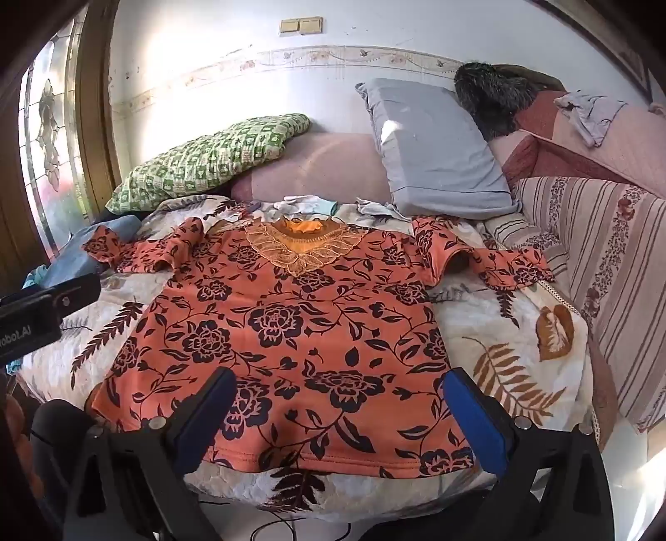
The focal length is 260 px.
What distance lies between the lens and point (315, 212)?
0.669 meters

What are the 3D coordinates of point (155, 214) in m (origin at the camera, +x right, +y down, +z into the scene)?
(-0.590, -0.256, 0.650)

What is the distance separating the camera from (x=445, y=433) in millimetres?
221

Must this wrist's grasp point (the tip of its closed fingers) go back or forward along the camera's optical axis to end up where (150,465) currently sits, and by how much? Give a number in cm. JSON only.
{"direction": "back", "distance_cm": 8.5}

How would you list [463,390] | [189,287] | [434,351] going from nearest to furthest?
[463,390] < [434,351] < [189,287]

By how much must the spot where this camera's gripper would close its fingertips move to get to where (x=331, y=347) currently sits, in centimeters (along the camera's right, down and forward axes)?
(-0.9, 3.3, 19.8)

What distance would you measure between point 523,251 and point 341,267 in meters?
0.433

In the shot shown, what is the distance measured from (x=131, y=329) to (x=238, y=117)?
94.0 cm

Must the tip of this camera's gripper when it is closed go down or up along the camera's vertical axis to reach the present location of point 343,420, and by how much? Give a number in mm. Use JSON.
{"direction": "down", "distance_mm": 85}

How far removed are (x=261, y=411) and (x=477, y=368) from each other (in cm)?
27.1

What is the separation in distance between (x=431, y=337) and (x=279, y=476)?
25.2 cm

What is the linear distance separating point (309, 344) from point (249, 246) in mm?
301

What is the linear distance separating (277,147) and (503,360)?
2.398 feet

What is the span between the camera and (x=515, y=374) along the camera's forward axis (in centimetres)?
28.4

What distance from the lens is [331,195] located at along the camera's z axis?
0.711m

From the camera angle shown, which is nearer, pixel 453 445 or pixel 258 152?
pixel 453 445

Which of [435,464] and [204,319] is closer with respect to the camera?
[435,464]

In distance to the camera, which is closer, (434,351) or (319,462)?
(319,462)

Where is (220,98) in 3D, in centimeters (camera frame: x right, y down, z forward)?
(-49.6, -82.0, 76.4)

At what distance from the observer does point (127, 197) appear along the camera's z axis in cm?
57.8

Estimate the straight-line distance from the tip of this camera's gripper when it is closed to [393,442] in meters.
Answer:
0.149

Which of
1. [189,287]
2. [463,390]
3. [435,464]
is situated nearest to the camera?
[463,390]

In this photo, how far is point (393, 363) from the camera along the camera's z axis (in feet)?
0.994

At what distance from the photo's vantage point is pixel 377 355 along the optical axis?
12.52 inches

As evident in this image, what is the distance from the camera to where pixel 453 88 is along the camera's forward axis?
66.4 centimetres

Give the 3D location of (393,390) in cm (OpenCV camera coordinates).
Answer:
(5.8, 10.2, 25.4)

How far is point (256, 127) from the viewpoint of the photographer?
2.048 ft
